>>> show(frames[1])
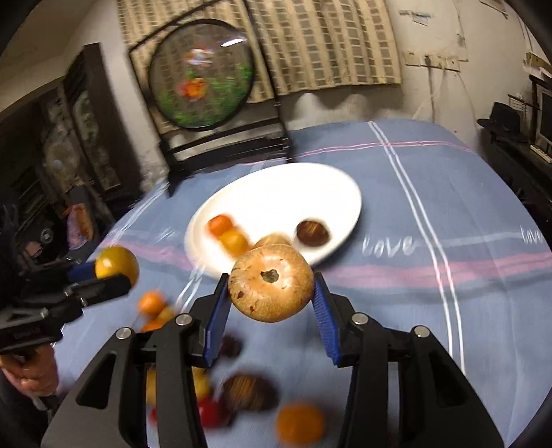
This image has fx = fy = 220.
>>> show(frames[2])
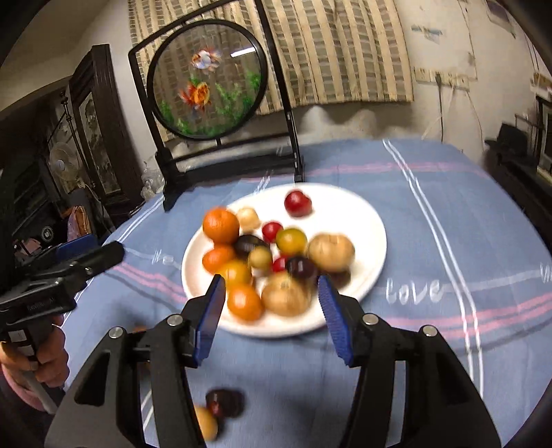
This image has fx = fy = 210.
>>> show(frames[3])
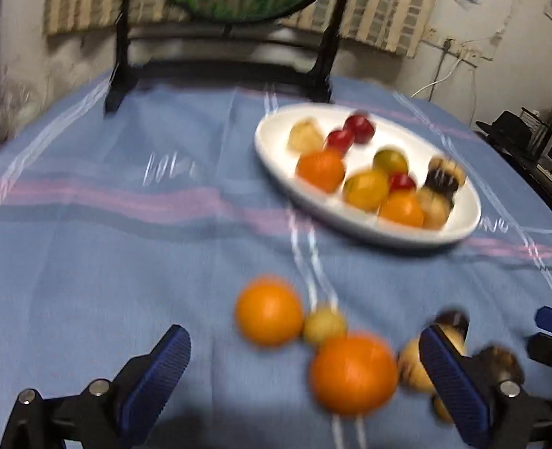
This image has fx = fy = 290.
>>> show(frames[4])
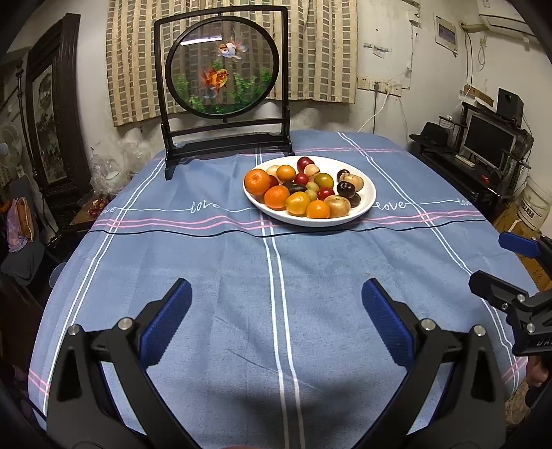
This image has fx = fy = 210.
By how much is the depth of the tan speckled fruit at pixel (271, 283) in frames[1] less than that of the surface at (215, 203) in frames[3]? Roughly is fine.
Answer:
13 cm
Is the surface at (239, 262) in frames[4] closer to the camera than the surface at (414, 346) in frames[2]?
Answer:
no
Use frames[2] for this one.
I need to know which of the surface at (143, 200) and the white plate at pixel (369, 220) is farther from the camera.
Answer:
the surface at (143, 200)
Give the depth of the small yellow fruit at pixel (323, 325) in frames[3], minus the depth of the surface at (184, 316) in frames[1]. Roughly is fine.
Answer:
8 cm
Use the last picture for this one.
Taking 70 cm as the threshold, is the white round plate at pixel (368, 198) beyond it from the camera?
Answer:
no
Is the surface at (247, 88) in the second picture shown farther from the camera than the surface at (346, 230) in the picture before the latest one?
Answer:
yes
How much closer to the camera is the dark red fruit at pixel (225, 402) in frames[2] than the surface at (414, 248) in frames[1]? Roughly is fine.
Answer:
9 cm
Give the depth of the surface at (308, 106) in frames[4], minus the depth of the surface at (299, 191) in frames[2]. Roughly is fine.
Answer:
79 cm
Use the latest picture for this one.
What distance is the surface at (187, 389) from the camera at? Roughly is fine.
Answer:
approximately 15 cm
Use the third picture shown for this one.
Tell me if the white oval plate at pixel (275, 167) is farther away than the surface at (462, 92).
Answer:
no
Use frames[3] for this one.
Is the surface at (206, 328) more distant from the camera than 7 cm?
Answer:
yes
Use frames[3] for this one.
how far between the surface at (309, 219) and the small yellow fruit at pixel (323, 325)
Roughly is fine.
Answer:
approximately 11 cm
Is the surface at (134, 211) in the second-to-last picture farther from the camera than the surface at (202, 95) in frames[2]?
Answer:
no
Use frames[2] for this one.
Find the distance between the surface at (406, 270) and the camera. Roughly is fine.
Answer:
approximately 20 cm
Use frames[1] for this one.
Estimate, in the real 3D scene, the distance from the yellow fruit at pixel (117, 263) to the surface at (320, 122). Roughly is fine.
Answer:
approximately 112 cm
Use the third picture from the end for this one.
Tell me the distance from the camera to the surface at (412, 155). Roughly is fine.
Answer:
approximately 39 cm
